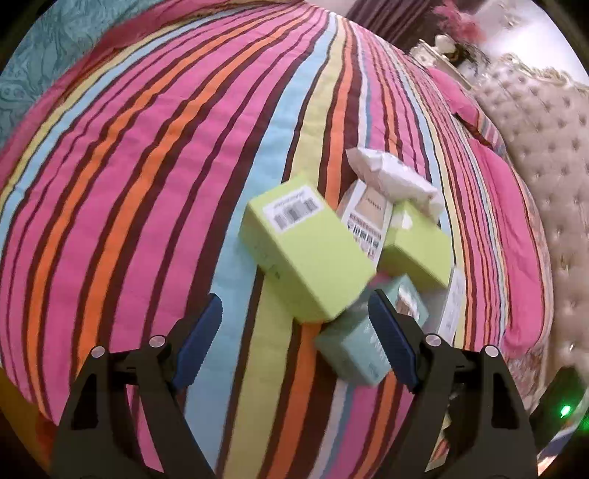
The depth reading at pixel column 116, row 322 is 0.120 m.
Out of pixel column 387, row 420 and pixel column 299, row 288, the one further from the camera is pixel column 387, row 420.
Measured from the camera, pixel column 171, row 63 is 0.213 m away.
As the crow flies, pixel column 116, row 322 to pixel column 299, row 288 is 0.137 m.
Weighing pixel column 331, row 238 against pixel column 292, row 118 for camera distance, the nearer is pixel column 331, row 238.
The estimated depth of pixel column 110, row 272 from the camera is 0.129 m.
